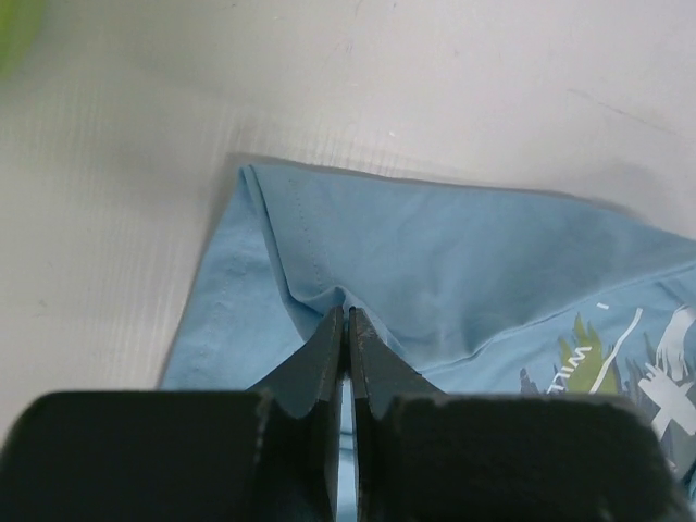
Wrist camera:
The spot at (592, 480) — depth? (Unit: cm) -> Around 2.9 cm.
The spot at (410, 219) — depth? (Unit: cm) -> Around 21.5 cm.
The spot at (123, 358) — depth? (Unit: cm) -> Around 20.4 cm.
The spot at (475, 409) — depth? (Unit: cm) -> Around 3.2 cm.
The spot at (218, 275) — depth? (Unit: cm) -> Around 20.0 cm.
